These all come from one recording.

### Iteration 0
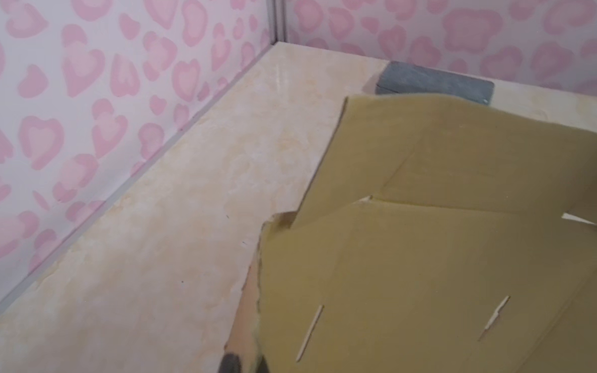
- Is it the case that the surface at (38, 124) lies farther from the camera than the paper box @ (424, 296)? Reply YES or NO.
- YES
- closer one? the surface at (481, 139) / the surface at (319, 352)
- the surface at (481, 139)
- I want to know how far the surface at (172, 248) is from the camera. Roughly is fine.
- 42 cm
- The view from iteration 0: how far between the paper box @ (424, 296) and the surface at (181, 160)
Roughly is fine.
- 42 cm
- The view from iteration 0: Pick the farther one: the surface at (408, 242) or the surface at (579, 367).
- the surface at (579, 367)

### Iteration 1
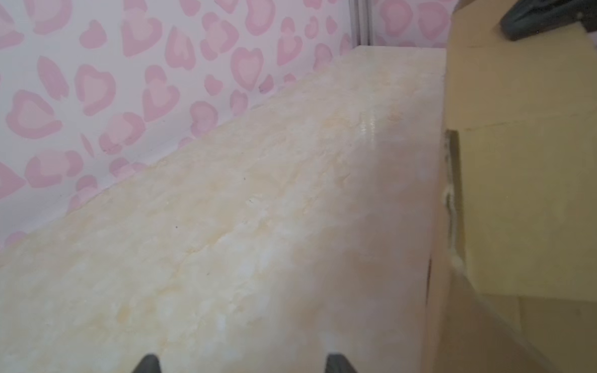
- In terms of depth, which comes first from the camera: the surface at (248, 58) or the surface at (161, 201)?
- the surface at (161, 201)
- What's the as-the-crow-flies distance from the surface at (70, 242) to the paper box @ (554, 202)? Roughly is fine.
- 44 cm
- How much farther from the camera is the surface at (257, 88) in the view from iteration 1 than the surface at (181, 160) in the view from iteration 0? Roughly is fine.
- 11 cm

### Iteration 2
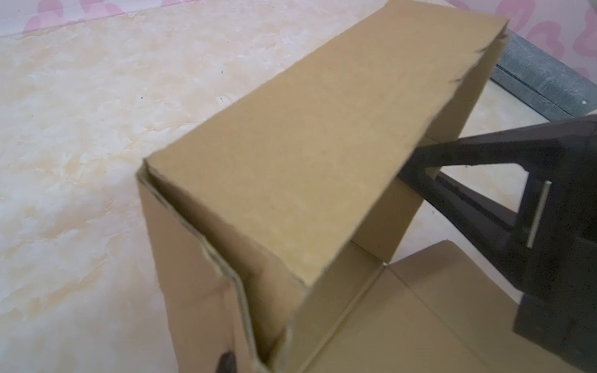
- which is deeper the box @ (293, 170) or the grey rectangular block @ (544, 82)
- the grey rectangular block
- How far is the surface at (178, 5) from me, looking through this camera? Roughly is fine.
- 47 cm
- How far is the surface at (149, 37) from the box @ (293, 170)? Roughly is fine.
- 42 cm

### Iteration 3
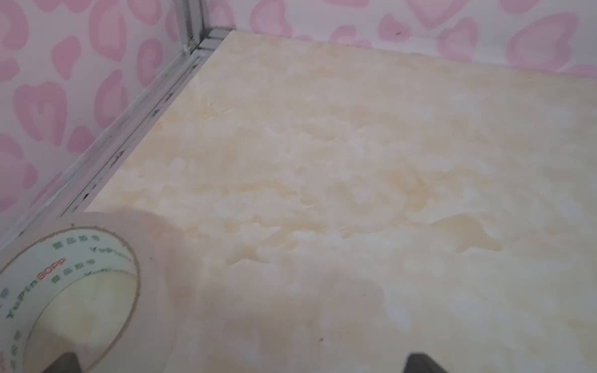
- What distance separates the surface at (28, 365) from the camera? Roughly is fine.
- 17 cm
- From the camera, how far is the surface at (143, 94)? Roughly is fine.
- 40 cm
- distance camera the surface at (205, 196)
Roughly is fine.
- 25 cm
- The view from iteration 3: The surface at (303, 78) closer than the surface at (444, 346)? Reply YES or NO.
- NO
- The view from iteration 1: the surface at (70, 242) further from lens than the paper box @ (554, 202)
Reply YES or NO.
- YES
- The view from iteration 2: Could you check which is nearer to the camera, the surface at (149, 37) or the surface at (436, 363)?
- the surface at (436, 363)
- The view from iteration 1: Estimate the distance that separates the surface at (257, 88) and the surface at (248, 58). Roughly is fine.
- 6 cm
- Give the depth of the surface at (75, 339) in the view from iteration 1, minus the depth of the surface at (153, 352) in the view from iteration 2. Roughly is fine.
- 5 cm
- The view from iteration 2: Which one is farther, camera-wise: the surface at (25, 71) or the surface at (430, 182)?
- the surface at (25, 71)
